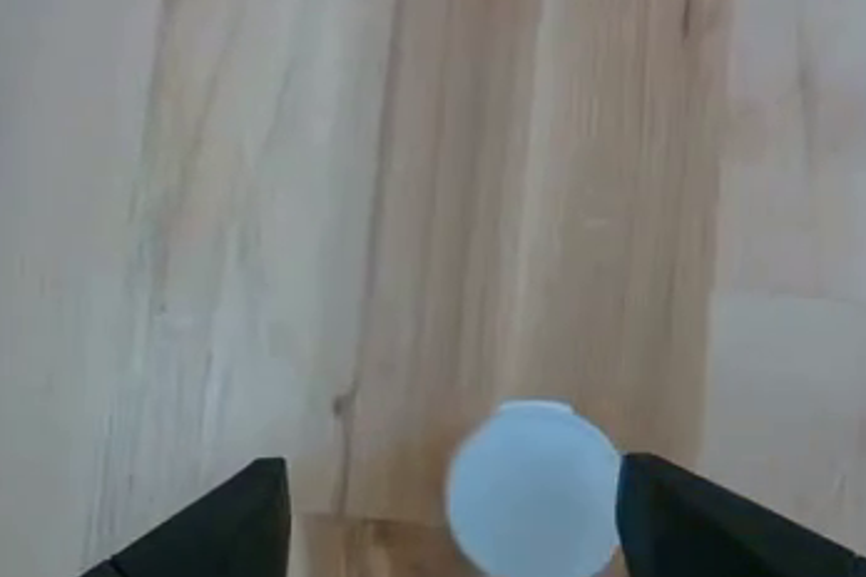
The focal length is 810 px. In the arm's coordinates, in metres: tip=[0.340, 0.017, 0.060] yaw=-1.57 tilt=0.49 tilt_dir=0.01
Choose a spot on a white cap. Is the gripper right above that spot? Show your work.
White cap: at (533, 496)
Spot straight below the gripper: (450, 492)
Error right in the image: about 0.012 m
Error up in the image: about 0.000 m
Image right, in the arm's axes = (cos(yaw), sin(yaw)) = (cos(-1.57), sin(-1.57)) = (0.001, -1.000)
Image up, in the arm's axes = (-sin(yaw), cos(yaw)) = (1.000, 0.001)
Move = error right * image right + error up * image up = 0.012 * (0.001, -1.000) + 0.000 * (1.000, 0.001) = (0.000, -0.012) m
New position = tip + move = (0.340, 0.017) + (0.000, -0.012) = (0.340, 0.005) m
Length of the move = sqrt(0.000^2 + (-0.012)^2) = 0.012 m
Lined up (within 0.02 m)? 0.012 < 0.02, so yes
